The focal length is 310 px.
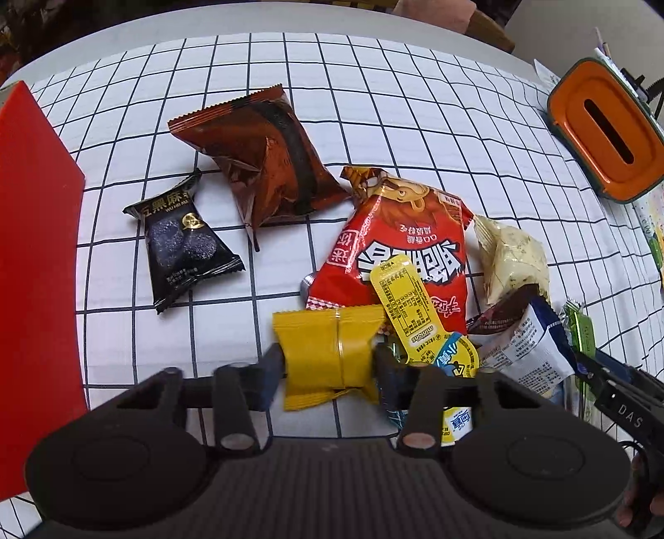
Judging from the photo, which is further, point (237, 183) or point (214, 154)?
point (237, 183)

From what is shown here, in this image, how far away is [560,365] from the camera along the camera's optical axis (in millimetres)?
140

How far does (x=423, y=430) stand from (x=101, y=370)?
0.177 m

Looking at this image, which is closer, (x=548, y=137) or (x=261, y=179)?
(x=261, y=179)

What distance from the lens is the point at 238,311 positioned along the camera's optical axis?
17.2 cm

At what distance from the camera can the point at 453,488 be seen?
0.045 m

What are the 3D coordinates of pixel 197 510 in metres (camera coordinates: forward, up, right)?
(0.038, -0.040, -0.022)

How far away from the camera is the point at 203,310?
0.553ft

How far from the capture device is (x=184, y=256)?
153 millimetres

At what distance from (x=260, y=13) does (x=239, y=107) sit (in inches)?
10.85

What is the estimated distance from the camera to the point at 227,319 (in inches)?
6.68

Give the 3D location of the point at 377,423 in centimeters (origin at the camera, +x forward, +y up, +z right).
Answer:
(16.5, -8.5, 2.9)

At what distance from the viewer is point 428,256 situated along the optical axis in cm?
17.4

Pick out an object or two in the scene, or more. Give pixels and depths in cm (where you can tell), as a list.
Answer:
- counter (374, 104): 25.0 cm
- red packet (407, 249): 17.4 cm
- orange box (602, 125)

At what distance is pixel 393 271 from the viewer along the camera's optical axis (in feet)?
0.527

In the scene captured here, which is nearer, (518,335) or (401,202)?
(518,335)

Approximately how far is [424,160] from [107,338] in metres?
0.266

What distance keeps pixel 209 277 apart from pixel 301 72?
217 mm
